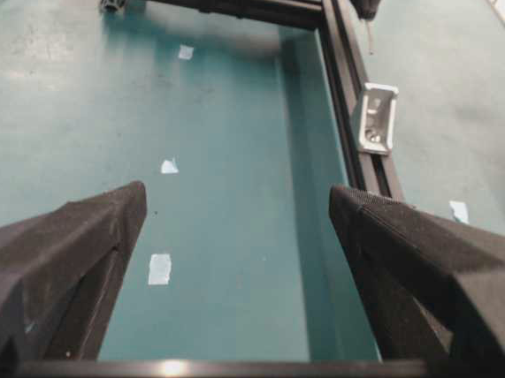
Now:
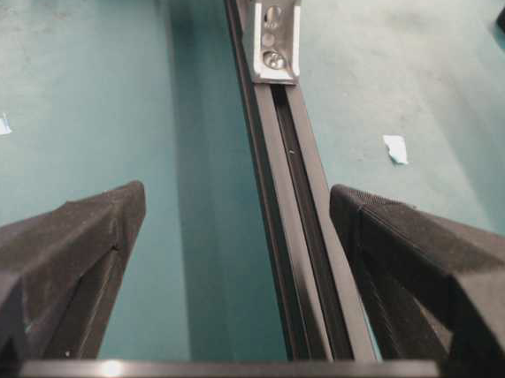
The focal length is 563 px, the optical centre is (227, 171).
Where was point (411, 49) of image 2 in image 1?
[474, 137]
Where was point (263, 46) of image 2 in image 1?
[366, 125]
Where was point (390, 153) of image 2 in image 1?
[455, 214]
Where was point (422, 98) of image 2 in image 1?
[481, 176]
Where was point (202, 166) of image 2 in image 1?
[312, 209]
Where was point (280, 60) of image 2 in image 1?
[378, 137]
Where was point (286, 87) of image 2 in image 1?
[382, 157]
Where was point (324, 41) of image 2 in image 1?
[403, 125]
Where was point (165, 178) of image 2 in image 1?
[286, 215]
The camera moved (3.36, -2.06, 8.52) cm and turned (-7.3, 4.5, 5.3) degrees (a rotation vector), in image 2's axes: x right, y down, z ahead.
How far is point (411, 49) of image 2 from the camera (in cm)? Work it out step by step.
In image 1: (474, 137)
Lens distortion: small
With the camera's turn undone = (474, 137) rotated by (7.3, -4.5, -5.3) degrees = (419, 46)
Disparity in x = 419 - 411 = 8 px, too small to triangulate
Estimated depth ~ 32.4 cm
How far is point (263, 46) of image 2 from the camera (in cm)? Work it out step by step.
In image 1: (366, 125)
Lens distortion: small
With the camera's turn undone = (366, 125) rotated by (7.3, -4.5, -5.3) degrees = (314, 42)
Disparity in x = 314 - 263 = 51 px
Pixels from centre = 314 - 227 = 87 px
Depth = (focal length * move right - pixels from centre * move ahead) / disparity = (563 * 3.36 - 87 * 8.52) / 51 = (1891.68 - 741.24) / 51 = 1150.44 / 51 = 22.6 cm
